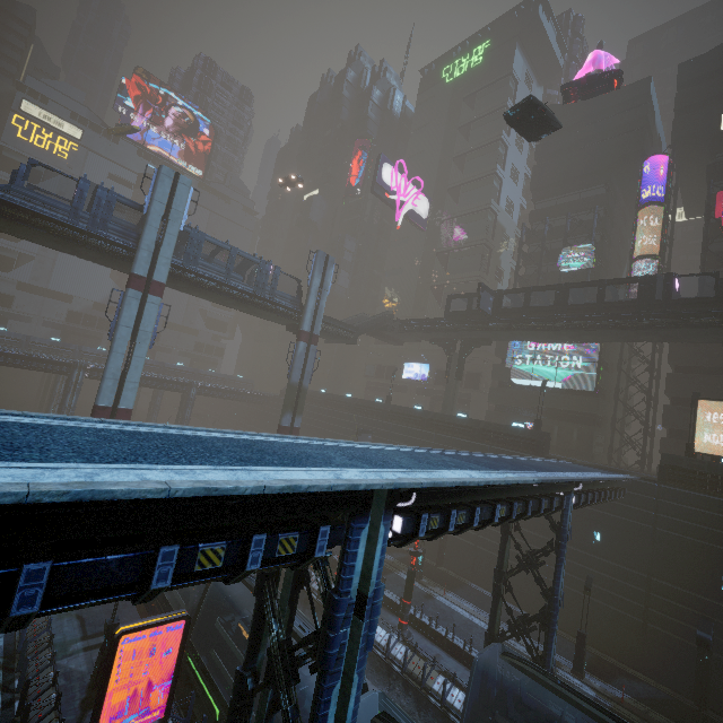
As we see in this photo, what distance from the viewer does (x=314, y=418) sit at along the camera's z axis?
52375 millimetres

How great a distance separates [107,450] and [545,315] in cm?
3463

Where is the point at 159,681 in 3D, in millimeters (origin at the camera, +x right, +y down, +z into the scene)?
(-8058, 12798, 14445)

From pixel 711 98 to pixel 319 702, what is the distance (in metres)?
56.5

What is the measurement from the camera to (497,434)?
1321 inches

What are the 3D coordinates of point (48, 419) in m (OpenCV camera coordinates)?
(-5.87, 1.09, 6.77)

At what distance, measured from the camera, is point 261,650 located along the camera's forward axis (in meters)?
8.86

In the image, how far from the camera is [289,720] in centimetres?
730

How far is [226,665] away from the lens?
50.8 ft

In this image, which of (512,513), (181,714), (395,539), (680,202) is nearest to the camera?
(395,539)

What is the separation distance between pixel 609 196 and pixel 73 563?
5363cm

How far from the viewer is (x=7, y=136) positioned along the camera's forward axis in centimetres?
6681

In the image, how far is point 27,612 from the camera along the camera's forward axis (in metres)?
3.83

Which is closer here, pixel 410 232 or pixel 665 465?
pixel 665 465

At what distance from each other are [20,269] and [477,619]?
9229 cm

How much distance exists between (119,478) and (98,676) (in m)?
17.6

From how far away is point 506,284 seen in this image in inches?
2434

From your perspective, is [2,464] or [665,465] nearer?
[2,464]

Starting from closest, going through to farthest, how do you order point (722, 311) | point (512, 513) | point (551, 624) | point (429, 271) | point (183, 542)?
1. point (183, 542)
2. point (512, 513)
3. point (551, 624)
4. point (722, 311)
5. point (429, 271)

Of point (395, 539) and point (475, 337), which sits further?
point (475, 337)

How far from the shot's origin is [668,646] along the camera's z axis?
73.9 ft

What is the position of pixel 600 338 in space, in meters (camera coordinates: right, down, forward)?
(21.34, -2.07, 32.28)

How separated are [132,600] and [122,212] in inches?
3813
